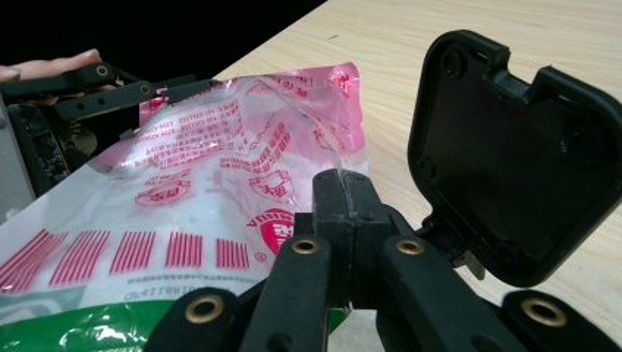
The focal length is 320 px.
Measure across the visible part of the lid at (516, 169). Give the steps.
Real size ≈ 7.5 cm
Edge pixels: (413, 121), (609, 212)
Size in pixels = √((609 − 413)² + (212 − 121)²) = 216 px
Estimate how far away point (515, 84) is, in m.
0.089
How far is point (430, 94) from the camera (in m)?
0.126
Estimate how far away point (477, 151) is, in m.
0.111
